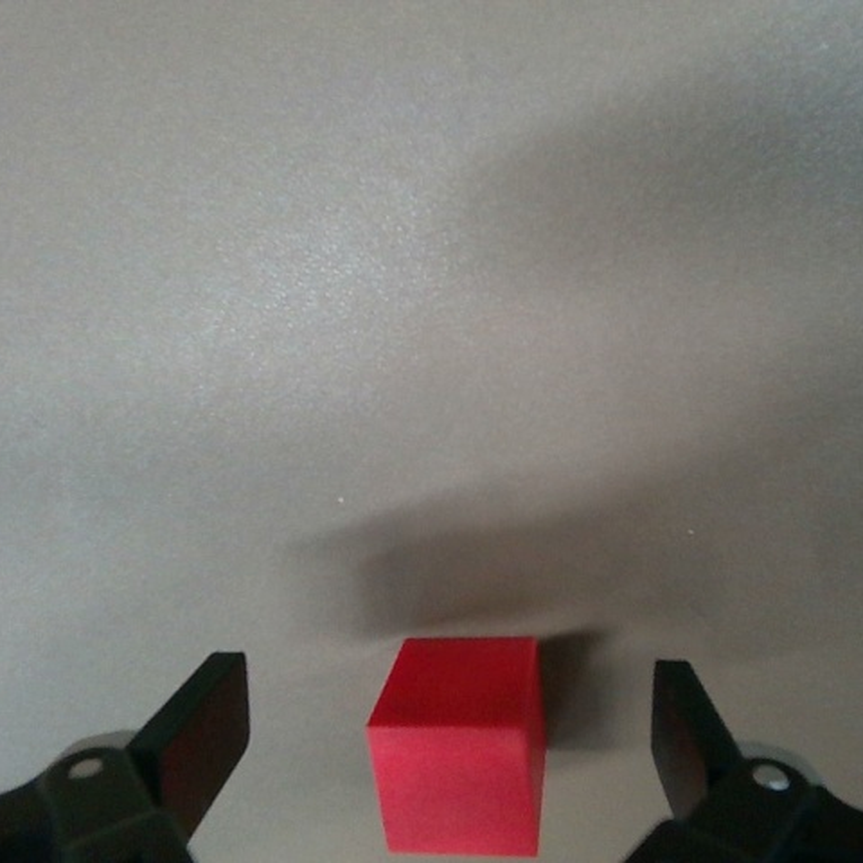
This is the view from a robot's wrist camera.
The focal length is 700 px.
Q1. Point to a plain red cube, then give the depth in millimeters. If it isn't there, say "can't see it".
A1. column 459, row 741, 152 millimeters

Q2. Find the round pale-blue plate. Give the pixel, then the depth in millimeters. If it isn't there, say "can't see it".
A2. can't see it

